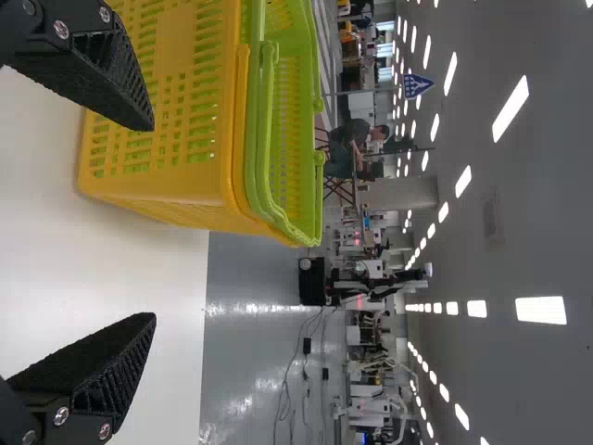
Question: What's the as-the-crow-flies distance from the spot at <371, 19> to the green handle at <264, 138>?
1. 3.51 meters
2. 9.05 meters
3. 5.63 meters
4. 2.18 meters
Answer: 2.

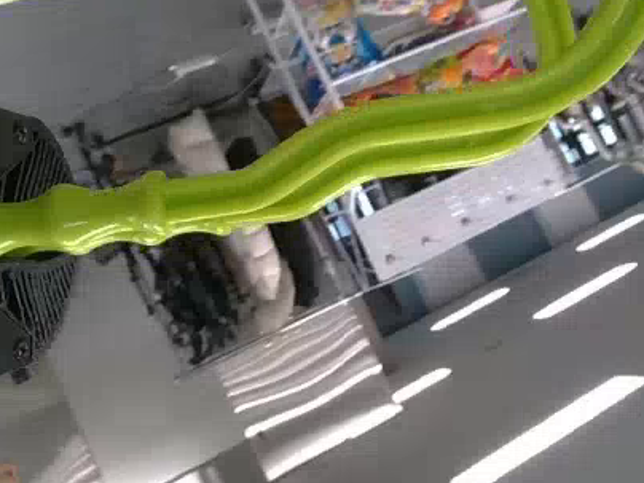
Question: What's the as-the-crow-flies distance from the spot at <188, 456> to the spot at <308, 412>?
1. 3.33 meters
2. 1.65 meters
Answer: 2.

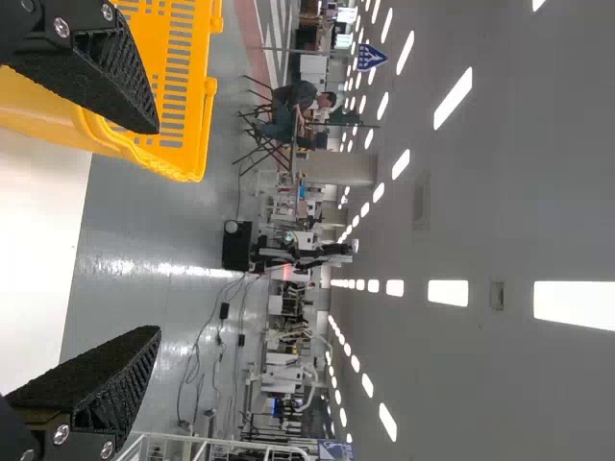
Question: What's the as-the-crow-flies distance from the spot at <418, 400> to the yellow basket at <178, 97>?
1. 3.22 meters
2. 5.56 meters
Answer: 2.

